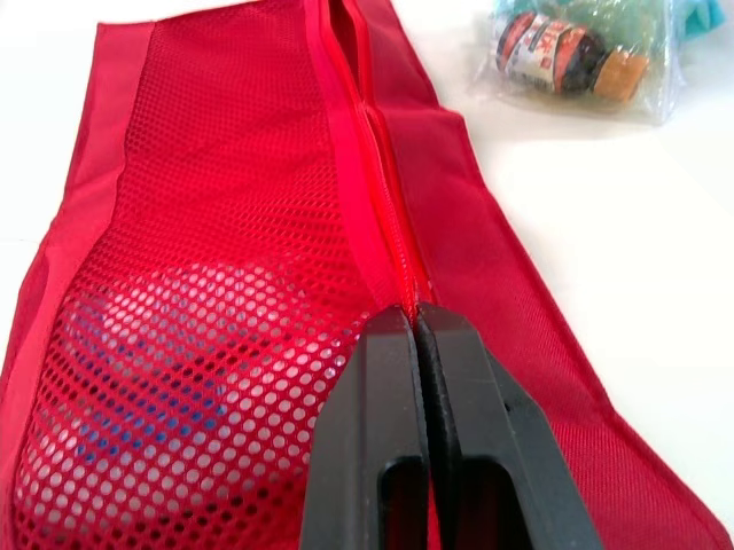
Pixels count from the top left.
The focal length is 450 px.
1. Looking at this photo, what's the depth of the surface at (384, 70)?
19.5 cm
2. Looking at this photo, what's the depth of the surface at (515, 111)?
19.5 cm
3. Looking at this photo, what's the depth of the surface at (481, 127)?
19.1 cm
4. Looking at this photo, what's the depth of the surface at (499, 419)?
6.1 cm
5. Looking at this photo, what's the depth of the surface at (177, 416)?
10.2 cm
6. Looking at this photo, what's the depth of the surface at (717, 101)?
18.5 cm
